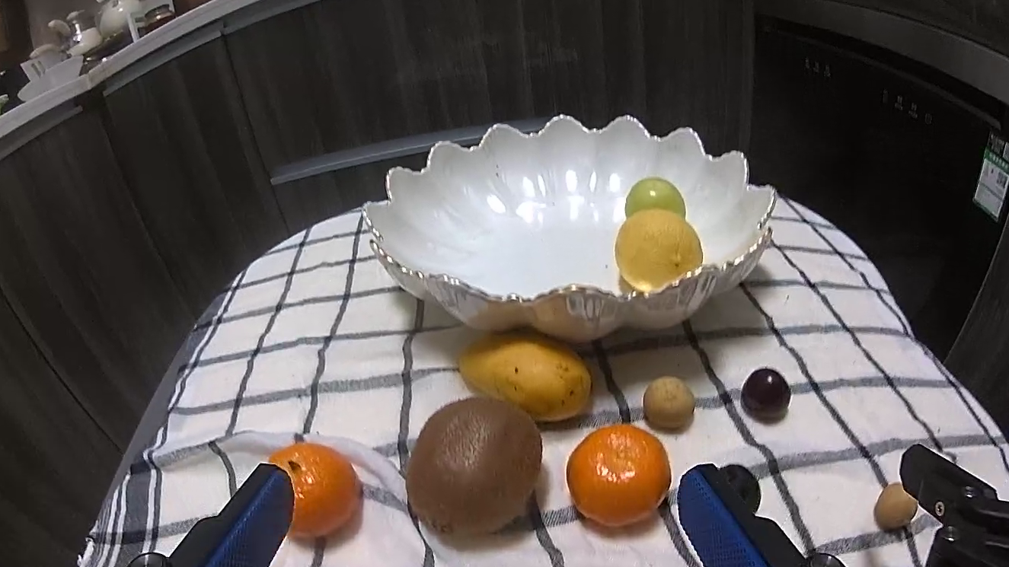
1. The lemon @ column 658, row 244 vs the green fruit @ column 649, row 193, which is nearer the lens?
the lemon
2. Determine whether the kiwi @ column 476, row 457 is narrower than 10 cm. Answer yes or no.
yes
